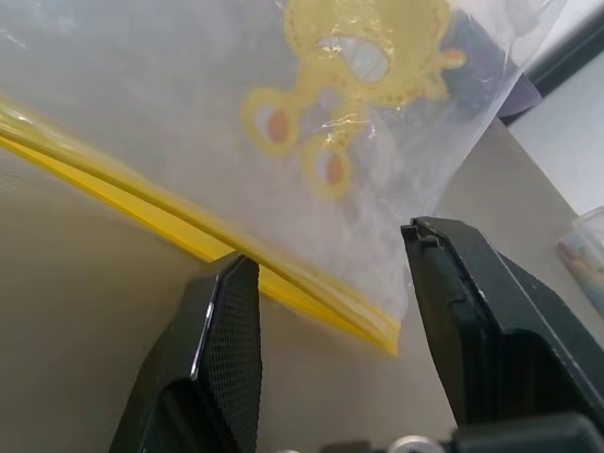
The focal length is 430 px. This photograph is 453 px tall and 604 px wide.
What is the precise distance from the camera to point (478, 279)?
0.067 meters

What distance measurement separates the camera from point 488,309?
63 mm

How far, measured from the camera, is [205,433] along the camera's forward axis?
0.219 feet

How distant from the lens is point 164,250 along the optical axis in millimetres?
103

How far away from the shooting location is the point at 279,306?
11.2 cm

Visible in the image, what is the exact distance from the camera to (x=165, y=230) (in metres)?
0.104

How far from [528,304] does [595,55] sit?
817 mm

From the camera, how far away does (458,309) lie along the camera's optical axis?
68 mm

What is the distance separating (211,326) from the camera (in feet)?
0.232

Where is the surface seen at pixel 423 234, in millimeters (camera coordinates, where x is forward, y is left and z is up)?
(88, -25, -1)

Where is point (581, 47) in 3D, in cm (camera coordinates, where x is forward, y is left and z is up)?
(69.2, -44.9, 28.8)

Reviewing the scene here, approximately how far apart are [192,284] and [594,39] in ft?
2.713

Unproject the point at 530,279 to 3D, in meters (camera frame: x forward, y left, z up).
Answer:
(0.069, -0.036, -0.008)

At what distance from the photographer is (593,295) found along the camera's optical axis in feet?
1.125

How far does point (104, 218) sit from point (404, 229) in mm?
68
